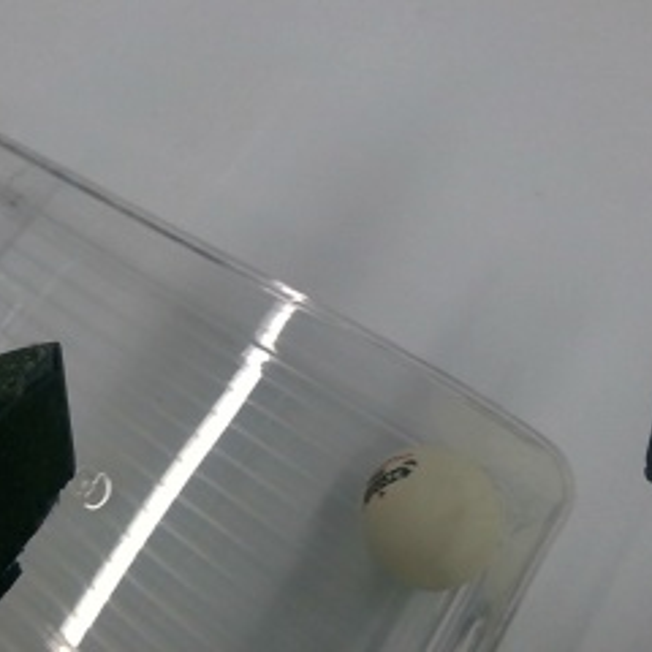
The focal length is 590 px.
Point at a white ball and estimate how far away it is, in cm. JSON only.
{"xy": [430, 517], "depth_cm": 15.5}
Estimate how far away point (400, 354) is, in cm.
21.6
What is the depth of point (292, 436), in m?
0.212
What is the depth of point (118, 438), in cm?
22.2
